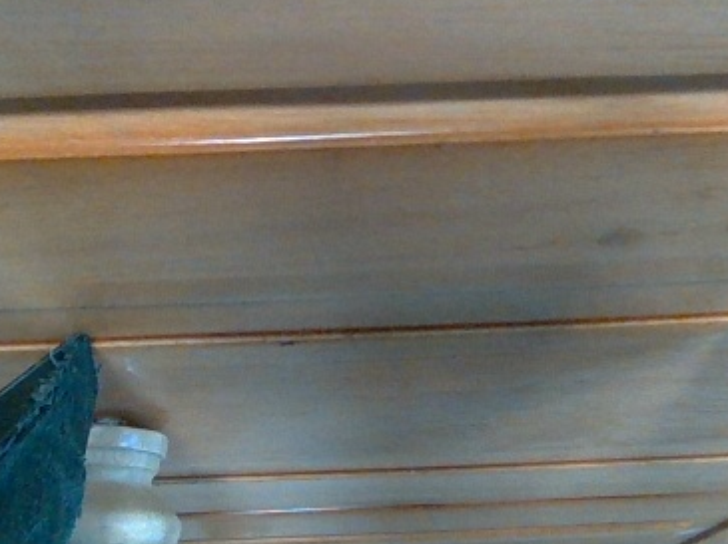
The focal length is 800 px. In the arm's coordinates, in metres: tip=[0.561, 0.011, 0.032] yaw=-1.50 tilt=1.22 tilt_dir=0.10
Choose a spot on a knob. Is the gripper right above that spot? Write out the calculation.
Knob: pixel (114, 499)
Where the gripper would land: (400, 350)
Gap right in the image ≈ -0.041 m
Gap up in the image ≈ -0.011 m
Image right, in the arm's axes = (cos(yaw), sin(yaw)) = (cos(-1.50), sin(-1.50)) = (0.071, -0.997)
Image up, in the arm's axes = (-sin(yaw), cos(yaw)) = (0.997, 0.071)
Move = gap right * image right + gap up * image up = -0.041 * (0.071, -0.997) + (-0.011) * (0.997, 0.071) = (-0.014, 0.040) m
Goal = tip + move = (0.561, 0.011) + (-0.014, 0.040) = (0.547, 0.051) m
Distance to move = sqrt((-0.014)^2 + 0.040^2) = 0.042 m
Lined up (within 0.02 m)? 0.042 >= 0.02, so no
